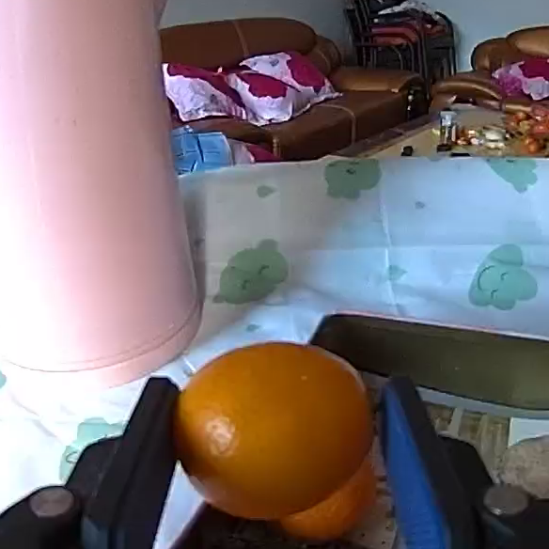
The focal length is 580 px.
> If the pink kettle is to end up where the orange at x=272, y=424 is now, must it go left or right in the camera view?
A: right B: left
A
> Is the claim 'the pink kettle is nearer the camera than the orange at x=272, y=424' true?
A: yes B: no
B
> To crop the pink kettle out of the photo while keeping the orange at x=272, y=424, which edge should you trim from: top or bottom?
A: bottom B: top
B
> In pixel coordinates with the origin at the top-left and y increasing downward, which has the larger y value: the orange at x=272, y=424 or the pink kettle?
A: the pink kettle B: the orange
B
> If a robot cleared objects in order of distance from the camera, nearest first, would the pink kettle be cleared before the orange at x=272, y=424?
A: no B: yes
A
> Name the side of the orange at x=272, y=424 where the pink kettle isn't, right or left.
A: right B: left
A
